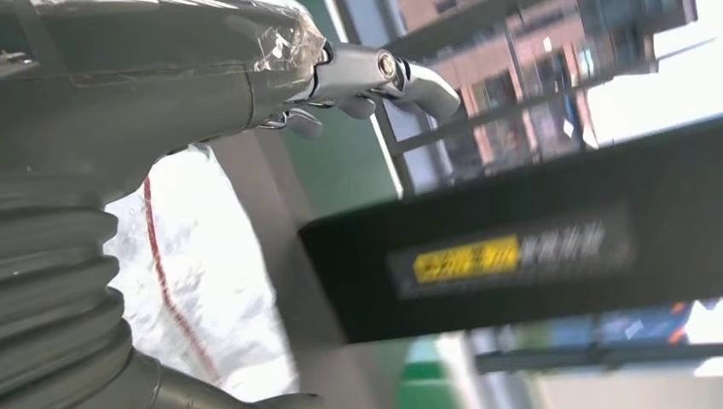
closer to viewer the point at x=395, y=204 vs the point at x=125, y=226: the point at x=125, y=226
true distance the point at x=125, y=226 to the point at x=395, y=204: 8 in
